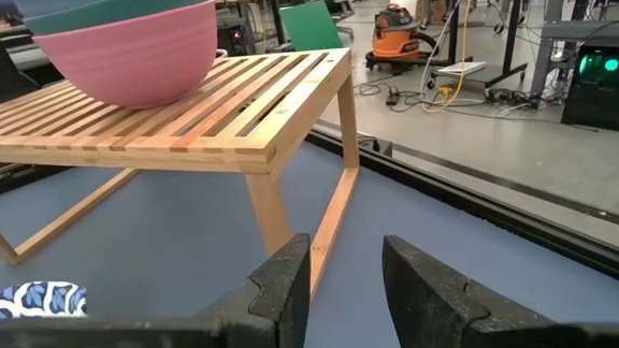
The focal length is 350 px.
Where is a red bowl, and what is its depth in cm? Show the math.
Position in the image: (134, 60)
Opposite edges: (65, 77), (215, 46)
Size in pixels = √((215 - 65)² + (77 - 46)²) = 153 px
Actual size ≈ 12.5 cm
Depth = focal length × actual size / size in pixels = 350 × 12.5 / 153 = 28.6 cm
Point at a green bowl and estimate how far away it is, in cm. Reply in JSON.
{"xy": [60, 25], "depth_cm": 25.4}
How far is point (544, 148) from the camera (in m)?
1.893
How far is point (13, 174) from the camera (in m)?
0.608
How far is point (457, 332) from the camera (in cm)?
6.2
